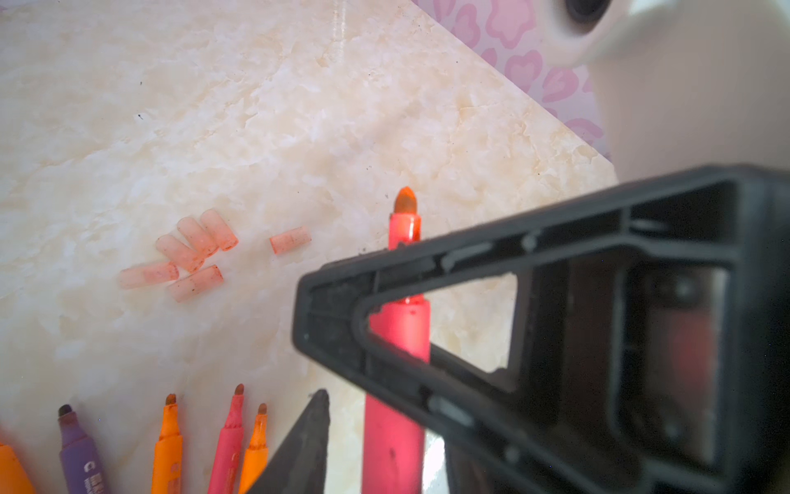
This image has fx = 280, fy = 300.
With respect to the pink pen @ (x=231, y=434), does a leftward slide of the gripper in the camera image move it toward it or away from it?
toward it
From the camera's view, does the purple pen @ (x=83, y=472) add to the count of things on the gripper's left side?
yes
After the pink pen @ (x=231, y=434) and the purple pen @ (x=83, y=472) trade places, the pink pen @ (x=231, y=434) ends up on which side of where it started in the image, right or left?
left
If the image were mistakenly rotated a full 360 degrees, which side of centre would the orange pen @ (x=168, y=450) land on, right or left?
left
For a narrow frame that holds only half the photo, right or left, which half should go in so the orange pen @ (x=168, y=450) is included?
left
